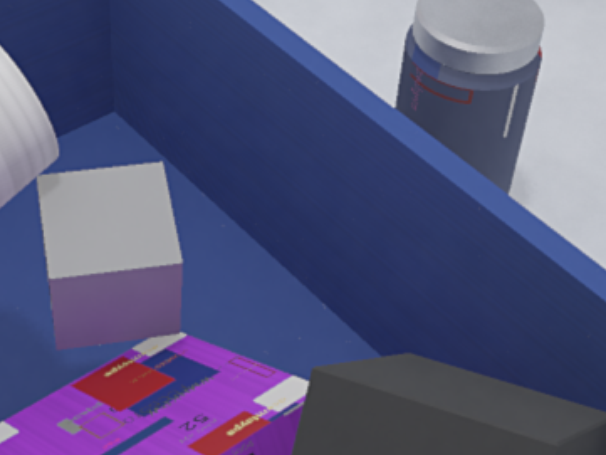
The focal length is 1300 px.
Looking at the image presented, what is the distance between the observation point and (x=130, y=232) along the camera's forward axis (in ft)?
1.487

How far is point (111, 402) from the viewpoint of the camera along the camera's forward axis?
1.467ft

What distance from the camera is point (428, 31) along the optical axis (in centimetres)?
56.2

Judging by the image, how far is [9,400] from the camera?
20.92 inches

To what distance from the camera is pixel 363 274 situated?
0.544 metres

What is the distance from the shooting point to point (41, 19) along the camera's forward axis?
0.593 meters

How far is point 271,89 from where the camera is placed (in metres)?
0.537

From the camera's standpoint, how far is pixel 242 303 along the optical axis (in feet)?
1.895

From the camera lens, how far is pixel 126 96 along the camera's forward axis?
0.645 m
